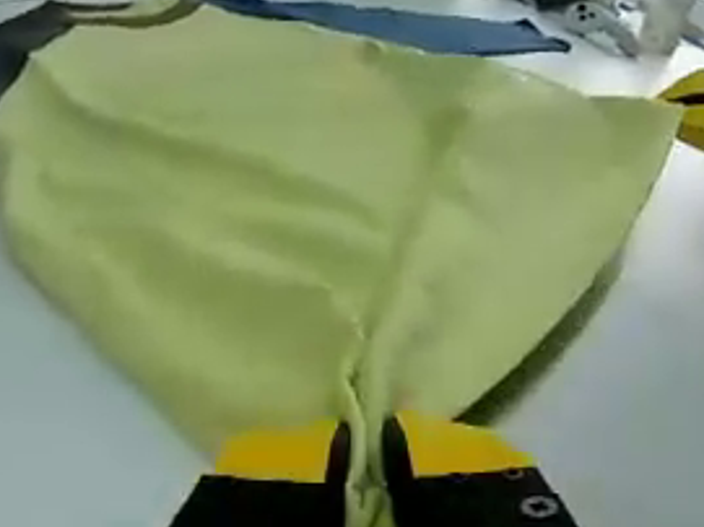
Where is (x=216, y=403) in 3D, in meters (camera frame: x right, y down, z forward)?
(-0.034, 0.036, 0.132)

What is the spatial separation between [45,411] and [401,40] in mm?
409

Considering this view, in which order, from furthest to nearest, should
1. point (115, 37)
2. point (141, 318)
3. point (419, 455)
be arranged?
1. point (115, 37)
2. point (141, 318)
3. point (419, 455)

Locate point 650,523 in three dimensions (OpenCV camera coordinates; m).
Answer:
(0.087, 0.082, 0.133)

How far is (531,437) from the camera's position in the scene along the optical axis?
15.5cm

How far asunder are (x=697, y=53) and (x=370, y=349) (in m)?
1.363

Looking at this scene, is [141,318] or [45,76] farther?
[45,76]

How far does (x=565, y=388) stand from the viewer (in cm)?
17.2

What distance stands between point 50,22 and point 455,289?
1.100 feet

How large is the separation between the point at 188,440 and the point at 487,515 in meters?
0.083

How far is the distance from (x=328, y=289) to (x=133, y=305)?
0.194 ft

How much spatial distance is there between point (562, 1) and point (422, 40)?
0.485m

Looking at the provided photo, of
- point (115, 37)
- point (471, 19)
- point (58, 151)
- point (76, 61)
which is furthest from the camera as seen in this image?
point (471, 19)

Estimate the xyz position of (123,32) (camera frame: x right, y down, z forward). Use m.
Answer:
(-0.157, -0.150, 0.321)

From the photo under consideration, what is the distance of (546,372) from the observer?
0.176 m

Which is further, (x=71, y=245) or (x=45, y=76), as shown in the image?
(x=45, y=76)

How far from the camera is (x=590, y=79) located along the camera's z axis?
1.685 feet

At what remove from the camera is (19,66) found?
254mm

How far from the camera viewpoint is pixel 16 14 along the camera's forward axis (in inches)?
12.83

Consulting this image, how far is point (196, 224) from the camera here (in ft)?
0.587

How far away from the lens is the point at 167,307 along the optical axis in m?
0.156

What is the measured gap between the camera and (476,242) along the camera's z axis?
0.604ft

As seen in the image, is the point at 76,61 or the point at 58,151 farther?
the point at 76,61
